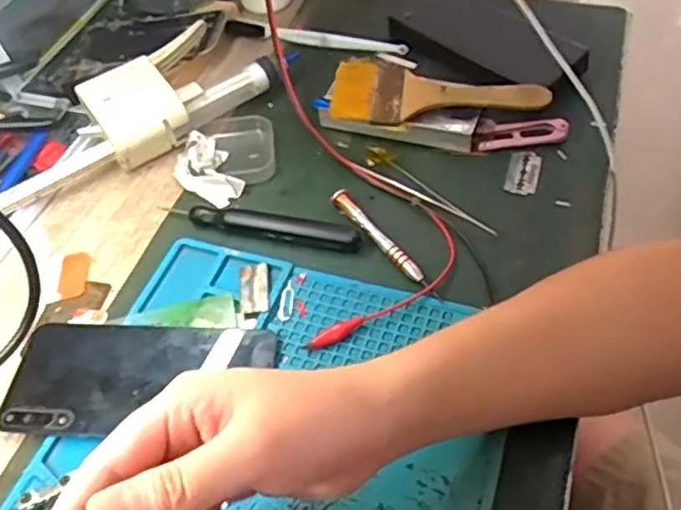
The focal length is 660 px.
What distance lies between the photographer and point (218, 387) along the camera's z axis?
0.893ft

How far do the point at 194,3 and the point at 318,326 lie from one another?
0.38 meters

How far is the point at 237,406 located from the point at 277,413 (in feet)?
0.06

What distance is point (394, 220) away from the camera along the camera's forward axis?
464 millimetres

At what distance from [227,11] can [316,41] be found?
0.09 meters

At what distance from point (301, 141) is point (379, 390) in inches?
11.26

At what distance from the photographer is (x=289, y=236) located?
45.8 centimetres

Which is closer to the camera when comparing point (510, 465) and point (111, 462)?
point (111, 462)

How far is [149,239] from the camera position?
482 millimetres

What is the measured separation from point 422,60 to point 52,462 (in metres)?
0.42

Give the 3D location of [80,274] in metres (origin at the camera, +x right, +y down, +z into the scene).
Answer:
(-0.181, 0.014, 0.471)

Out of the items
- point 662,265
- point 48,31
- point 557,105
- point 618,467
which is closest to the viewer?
point 662,265

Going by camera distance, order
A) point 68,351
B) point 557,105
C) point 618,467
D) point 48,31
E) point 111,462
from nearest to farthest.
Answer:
point 111,462
point 68,351
point 557,105
point 618,467
point 48,31

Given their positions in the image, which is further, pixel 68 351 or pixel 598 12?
pixel 598 12

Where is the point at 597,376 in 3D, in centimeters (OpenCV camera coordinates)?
(13.0, 6.1, 32.4)

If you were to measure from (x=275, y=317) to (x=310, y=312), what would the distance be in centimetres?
2.3

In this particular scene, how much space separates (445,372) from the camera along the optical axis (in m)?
0.30

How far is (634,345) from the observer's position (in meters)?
0.32

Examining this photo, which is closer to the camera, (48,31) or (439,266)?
(439,266)

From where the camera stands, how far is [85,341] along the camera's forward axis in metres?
0.42

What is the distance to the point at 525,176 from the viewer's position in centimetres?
47.7

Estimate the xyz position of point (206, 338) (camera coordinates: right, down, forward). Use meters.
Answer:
(-0.083, 0.052, 0.416)

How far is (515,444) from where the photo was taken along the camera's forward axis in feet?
1.14
